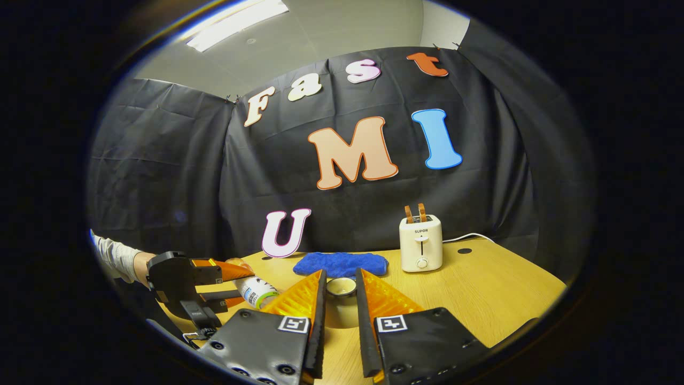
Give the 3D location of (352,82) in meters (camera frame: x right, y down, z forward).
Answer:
(0.052, -0.745, 0.780)

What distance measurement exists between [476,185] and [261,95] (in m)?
1.553

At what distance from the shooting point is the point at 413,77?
66.4 centimetres

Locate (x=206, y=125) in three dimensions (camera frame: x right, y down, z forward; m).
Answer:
(-1.091, -0.643, 0.925)

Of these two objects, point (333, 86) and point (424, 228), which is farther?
point (333, 86)

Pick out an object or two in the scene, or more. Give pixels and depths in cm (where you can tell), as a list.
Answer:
- small cream lid (340, 287): 12.5 cm
- bottle (257, 292)
- white toaster (421, 248): 42.9 cm
- folded blue cloth (339, 263): 56.4 cm
- wooden table (481, 291)

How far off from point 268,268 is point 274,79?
1.486 m

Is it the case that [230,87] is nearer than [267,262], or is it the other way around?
[267,262]

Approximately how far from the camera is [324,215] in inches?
31.95

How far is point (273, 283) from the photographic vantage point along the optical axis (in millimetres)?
484

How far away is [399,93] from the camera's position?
69.1 centimetres

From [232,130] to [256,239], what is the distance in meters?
0.975

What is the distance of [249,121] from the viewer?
102.1cm

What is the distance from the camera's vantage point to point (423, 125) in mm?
657

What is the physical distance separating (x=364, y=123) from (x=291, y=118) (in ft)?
1.471

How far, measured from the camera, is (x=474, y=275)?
318 mm

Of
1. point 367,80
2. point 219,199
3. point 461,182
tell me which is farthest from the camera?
point 219,199

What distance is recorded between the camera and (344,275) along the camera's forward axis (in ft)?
1.628
